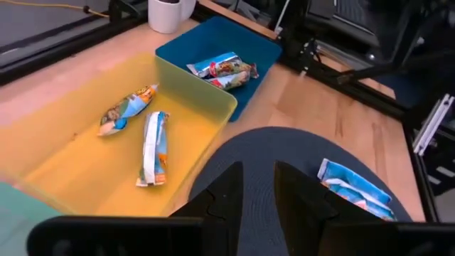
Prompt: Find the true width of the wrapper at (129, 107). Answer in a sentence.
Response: I'd estimate 29 millimetres.

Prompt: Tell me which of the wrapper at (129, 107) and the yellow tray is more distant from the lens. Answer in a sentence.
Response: It's the wrapper.

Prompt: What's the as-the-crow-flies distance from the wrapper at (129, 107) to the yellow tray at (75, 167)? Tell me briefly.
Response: Roughly 111 millimetres.

